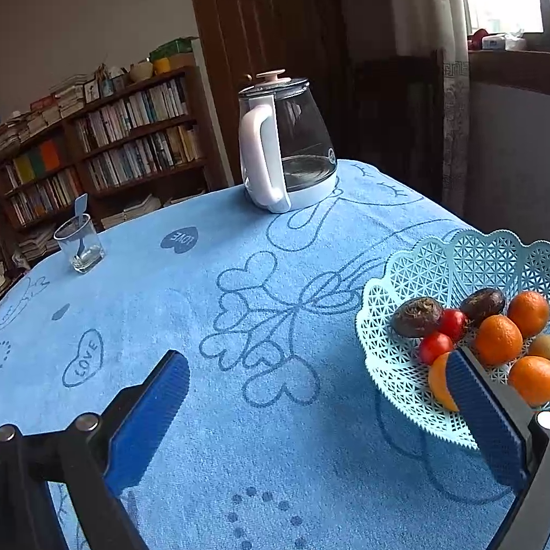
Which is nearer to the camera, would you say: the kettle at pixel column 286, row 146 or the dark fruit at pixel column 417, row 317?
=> dark fruit
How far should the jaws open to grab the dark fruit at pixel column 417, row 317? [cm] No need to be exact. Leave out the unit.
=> 4
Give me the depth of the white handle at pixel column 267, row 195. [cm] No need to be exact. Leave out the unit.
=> 43
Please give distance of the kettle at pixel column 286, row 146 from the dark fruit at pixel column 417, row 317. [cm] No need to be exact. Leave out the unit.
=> 32
